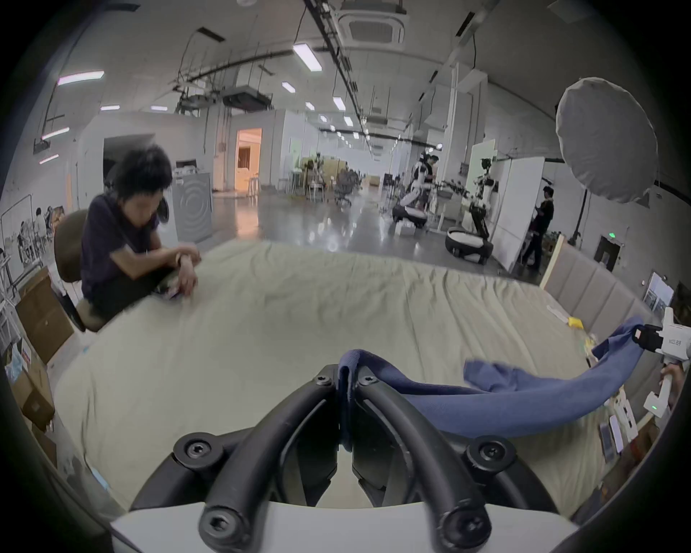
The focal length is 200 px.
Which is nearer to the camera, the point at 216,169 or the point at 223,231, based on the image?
the point at 223,231

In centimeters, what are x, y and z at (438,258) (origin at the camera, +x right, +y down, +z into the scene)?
(125.4, -25.6, 259.7)

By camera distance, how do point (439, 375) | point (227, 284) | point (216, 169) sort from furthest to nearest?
point (216, 169), point (227, 284), point (439, 375)

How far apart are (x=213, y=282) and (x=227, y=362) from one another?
0.398 metres

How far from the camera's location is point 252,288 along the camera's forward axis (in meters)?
0.670

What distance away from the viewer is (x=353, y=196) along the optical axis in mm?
5828

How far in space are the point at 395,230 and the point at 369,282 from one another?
275.7cm

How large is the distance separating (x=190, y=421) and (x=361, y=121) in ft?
25.583

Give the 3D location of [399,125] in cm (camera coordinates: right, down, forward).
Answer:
(183.6, -519.0, 557.9)

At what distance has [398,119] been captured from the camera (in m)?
5.506

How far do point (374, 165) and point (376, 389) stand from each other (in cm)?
722.2

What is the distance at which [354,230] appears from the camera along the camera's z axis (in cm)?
328.0

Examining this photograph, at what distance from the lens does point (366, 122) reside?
18.827ft

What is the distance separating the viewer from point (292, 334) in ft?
1.680

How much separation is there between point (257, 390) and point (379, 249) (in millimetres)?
2450

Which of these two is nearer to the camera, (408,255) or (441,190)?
(408,255)

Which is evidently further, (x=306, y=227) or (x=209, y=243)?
(x=306, y=227)

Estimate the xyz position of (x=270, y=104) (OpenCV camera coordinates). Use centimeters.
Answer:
(-251.3, -577.0, 494.9)

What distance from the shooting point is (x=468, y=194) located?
7.263 ft

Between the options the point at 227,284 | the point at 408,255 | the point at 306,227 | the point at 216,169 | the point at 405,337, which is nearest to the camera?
the point at 405,337

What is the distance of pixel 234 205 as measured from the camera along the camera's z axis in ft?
13.989

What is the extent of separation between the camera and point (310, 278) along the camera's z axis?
778 mm

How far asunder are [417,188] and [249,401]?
4.090m
